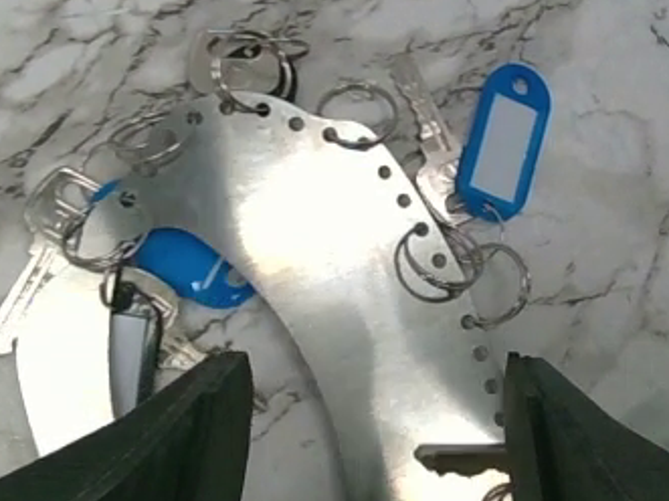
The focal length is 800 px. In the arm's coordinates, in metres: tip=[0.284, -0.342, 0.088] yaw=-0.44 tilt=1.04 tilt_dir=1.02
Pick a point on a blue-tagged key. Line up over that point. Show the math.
Blue-tagged key: pixel (502, 148)
Spot straight below the gripper: (340, 383)
Offset right in the picture ≈ 0.047 m
Offset up in the picture ≈ 0.069 m
Picture right, in the arm's axes = (cos(yaw), sin(yaw)) = (cos(-0.44), sin(-0.44)) = (0.905, -0.426)
Picture up, in the arm's axes = (-sin(yaw), cos(yaw)) = (0.426, 0.905)
Move = offset right * picture right + offset up * picture up = 0.047 * (0.905, -0.426) + 0.069 * (0.426, 0.905) = (0.072, 0.042) m
Target = tip + move = (0.284, -0.342) + (0.072, 0.042) = (0.356, -0.300) m
Distance to move = sqrt(0.072^2 + 0.042^2) = 0.083 m
Lined up already (within 0.02 m)? 0.083 >= 0.02, so no
